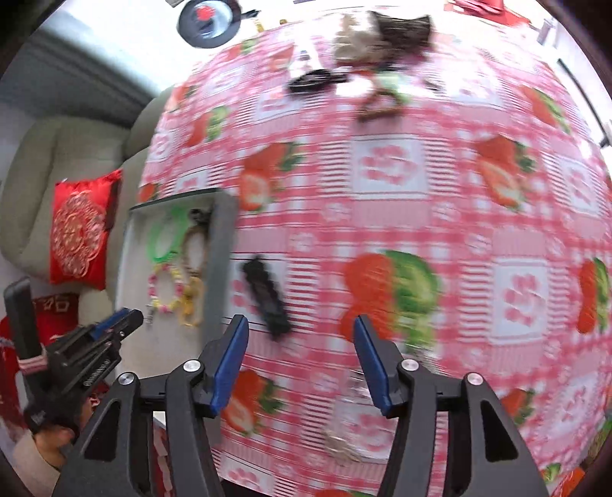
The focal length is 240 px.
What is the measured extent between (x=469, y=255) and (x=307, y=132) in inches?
8.03

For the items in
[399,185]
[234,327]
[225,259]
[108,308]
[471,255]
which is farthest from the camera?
[108,308]

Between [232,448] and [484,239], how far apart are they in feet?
1.115

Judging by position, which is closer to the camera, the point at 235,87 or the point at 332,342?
the point at 332,342

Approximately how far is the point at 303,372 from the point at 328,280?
86 mm

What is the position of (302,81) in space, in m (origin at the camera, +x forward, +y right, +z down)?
(0.241, 0.003, -0.232)

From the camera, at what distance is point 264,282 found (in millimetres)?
215

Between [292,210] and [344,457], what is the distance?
0.807ft

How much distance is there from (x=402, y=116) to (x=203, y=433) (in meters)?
0.282

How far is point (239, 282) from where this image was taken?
232mm

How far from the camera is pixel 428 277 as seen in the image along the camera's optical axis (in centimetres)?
16.8

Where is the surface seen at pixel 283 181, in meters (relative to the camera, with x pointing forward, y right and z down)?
(0.232, -0.017, -0.082)

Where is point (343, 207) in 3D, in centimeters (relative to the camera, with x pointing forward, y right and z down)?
(20.5, 3.9, -4.8)

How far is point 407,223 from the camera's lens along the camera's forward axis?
0.595 ft

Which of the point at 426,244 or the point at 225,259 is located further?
the point at 225,259

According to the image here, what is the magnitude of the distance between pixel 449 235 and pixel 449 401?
0.477ft

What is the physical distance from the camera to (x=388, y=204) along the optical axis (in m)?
0.190

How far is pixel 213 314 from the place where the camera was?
215 mm

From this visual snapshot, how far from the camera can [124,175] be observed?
576 mm

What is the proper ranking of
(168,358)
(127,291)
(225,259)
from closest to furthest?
(225,259)
(168,358)
(127,291)

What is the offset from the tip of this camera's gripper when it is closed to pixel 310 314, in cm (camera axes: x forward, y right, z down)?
(7.1, 0.8, 1.0)

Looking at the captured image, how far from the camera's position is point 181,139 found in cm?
33.1

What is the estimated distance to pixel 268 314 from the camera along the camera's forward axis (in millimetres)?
206

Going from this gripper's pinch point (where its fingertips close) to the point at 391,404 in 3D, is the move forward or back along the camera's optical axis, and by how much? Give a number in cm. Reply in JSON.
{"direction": "back", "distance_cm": 6.7}

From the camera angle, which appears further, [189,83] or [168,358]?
[189,83]

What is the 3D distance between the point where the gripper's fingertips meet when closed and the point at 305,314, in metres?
0.073

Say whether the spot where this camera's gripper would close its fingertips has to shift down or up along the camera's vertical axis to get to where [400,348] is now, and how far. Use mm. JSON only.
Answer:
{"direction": "down", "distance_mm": 33}
